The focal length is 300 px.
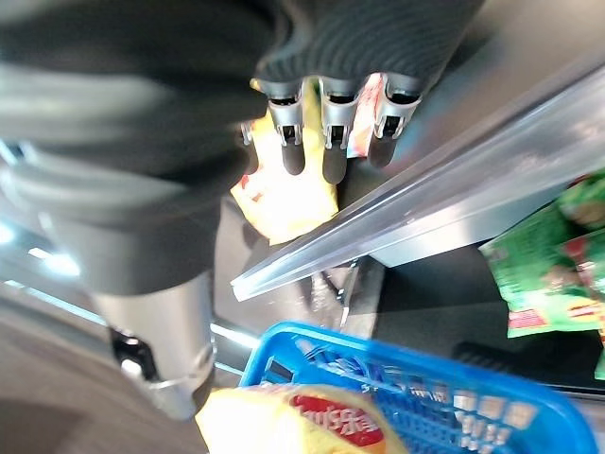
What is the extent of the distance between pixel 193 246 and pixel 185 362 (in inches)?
2.95

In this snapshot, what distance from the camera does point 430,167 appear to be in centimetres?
19.9

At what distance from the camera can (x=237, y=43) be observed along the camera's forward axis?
47mm

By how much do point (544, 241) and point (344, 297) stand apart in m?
0.616

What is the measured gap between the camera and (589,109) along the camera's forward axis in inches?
5.05

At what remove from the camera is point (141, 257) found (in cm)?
8.0

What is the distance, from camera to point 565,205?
399mm

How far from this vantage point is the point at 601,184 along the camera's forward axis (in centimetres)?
36.7

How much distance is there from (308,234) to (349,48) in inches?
10.84

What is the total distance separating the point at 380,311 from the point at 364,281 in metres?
0.113

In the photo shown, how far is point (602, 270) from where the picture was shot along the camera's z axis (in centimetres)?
36.2

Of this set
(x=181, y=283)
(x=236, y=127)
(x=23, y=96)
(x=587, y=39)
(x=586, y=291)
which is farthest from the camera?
(x=586, y=291)

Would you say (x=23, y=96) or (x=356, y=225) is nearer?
(x=23, y=96)

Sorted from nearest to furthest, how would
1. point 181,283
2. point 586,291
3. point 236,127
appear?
point 236,127
point 181,283
point 586,291

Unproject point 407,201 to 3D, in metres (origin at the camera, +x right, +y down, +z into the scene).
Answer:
(0.087, -0.029, 0.217)

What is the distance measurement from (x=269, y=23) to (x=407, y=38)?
0.033 metres

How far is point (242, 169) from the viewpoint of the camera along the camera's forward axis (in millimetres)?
71

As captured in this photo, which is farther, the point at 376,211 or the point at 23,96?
the point at 376,211

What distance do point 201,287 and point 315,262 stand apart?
257 mm

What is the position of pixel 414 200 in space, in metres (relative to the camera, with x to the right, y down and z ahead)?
(0.090, -0.029, 0.213)

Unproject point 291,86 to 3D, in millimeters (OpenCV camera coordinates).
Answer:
(1, -62, 120)

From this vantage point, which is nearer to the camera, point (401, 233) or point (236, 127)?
point (236, 127)

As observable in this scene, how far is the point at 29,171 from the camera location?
0.053 meters
